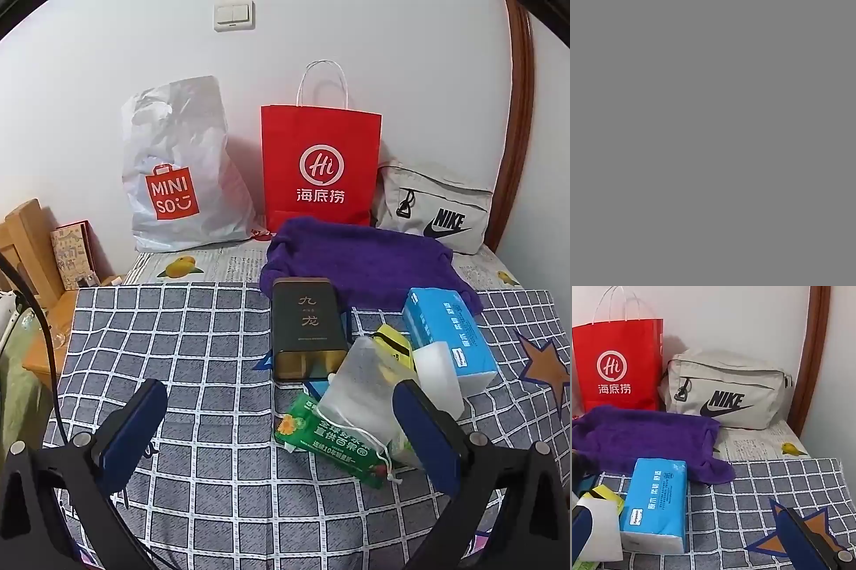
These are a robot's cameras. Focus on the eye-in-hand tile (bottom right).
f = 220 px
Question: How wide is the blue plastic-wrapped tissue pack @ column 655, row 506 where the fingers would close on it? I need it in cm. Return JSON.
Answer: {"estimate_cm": 8.8}

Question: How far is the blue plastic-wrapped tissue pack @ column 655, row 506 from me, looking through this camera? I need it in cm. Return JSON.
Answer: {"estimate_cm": 29.2}

